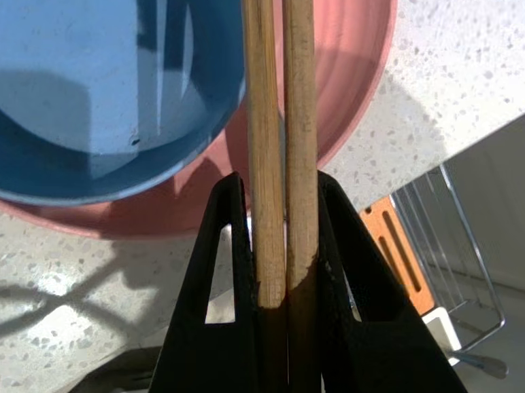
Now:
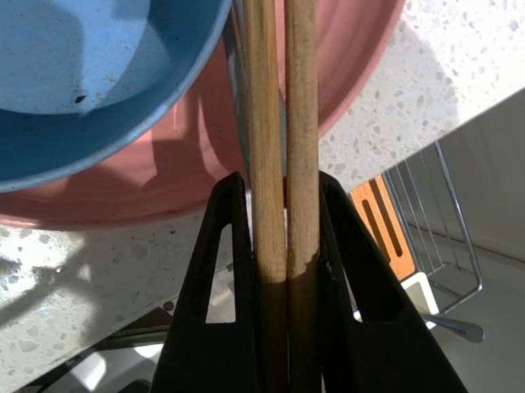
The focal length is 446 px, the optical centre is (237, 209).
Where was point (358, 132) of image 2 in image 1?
[357, 165]
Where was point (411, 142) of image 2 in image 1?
[404, 174]
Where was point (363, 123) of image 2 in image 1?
[361, 158]
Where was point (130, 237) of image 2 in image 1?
[169, 253]
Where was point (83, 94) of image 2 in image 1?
[138, 138]
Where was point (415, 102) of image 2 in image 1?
[406, 140]
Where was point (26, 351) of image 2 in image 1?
[82, 347]
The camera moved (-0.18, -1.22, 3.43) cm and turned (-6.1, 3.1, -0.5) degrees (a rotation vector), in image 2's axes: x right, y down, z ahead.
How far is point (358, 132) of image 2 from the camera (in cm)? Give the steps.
Match in image 1: (357, 165)
Lens distortion: small
With the camera's turn undone = (357, 165) rotated by (6.1, -3.1, 0.5) degrees = (334, 118)
Parallax in x = 334 - 358 = -24 px
Pixels from centre = 334 - 237 = 97 px
Depth = (focal length · move right - pixels from centre · move ahead) / parallax = (446 · (-0.18) - 97 · 3.43) / (-24) = (-80.28 - 332.71) / (-24) = -412.99 / (-24) = 17.2 cm
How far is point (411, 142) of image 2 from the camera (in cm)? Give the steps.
Match in image 1: (404, 174)
Lens distortion: small
With the camera's turn undone = (404, 174) rotated by (6.1, -3.1, 0.5) degrees = (380, 128)
Parallax in x = 380 - 411 = -31 px
Pixels from centre = 380 - 237 = 143 px
Depth = (focal length · move right - pixels from centre · move ahead) / parallax = (446 · (-0.18) - 143 · 3.43) / (-31) = (-80.28 - 490.49) / (-31) = -570.77 / (-31) = 18.4 cm
